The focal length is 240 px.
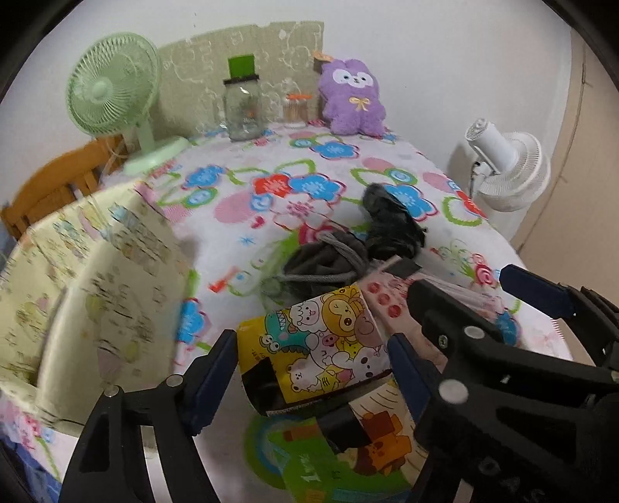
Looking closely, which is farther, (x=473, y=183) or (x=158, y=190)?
(x=473, y=183)

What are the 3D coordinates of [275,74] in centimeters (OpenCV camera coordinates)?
(-8.8, -47.1, 42.5)

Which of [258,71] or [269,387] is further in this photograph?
[258,71]

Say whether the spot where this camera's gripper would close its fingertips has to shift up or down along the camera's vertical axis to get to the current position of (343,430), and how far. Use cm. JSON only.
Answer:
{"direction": "down", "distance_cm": 3.9}

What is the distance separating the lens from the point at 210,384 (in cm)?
7.6

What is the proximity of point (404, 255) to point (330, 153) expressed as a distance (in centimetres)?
25.8

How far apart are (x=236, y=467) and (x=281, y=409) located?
5.7cm

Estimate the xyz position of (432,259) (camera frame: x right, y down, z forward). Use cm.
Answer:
(11.4, -1.0, 20.5)

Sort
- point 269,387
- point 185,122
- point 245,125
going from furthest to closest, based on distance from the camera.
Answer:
1. point 185,122
2. point 245,125
3. point 269,387

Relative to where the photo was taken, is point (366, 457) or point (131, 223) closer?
point (366, 457)

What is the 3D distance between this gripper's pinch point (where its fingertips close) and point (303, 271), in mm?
47

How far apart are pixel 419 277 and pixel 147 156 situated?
1.794 feet

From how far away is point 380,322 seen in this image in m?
0.14

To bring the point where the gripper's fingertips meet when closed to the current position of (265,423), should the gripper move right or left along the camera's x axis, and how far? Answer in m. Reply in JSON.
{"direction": "left", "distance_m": 0.028}

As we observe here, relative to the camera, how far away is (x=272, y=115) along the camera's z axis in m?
0.51

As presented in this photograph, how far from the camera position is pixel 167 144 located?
0.41 metres

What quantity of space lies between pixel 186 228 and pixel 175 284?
0.347 feet

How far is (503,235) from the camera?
977 millimetres

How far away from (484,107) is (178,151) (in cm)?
91.0

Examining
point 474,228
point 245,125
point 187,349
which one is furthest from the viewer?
point 245,125

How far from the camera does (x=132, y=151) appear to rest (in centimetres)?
47.9

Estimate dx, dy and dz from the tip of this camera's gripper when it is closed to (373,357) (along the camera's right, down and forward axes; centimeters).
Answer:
(2.9, 0.5, -2.8)

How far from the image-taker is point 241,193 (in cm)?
28.0

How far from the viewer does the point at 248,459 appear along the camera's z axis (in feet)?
0.34

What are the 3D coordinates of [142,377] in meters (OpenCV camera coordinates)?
(-0.095, 0.060, 0.099)

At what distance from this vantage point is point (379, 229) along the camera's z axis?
0.632 ft

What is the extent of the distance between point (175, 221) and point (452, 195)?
372mm
